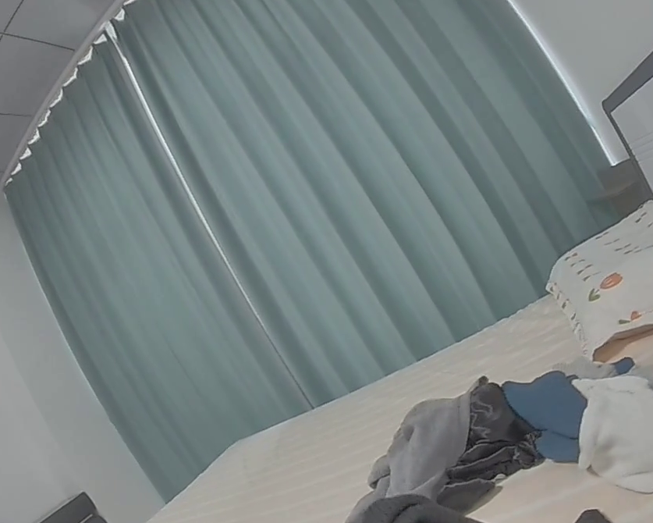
Give me the depth of pixel (207, 286).
a) 2.1 meters
b) 4.4 meters
Answer: a) 2.1 meters
What's the distance from my viewpoint to pixel (225, 117)?
a) 1.1 meters
b) 1.9 meters
Answer: b) 1.9 meters
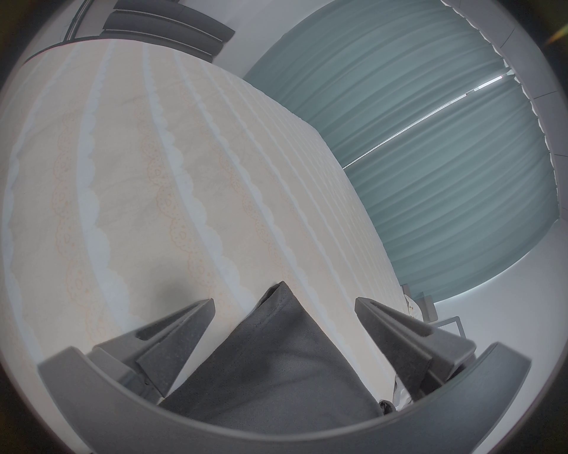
Give me the depth of pixel (243, 293). A rough figure will do.
Answer: 0.1 meters
What's the distance from my viewpoint to pixel (152, 215)? A rough figure will do.
Answer: 0.1 meters
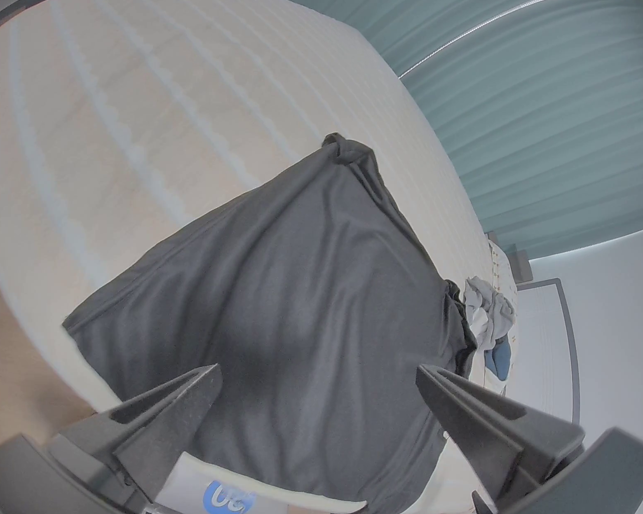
Give me the depth of pixel (331, 192).
a) 0.3 meters
b) 0.5 meters
Answer: a) 0.3 meters
What's the distance from my viewpoint to pixel (265, 201)? A rough figure will do.
Answer: 0.2 meters
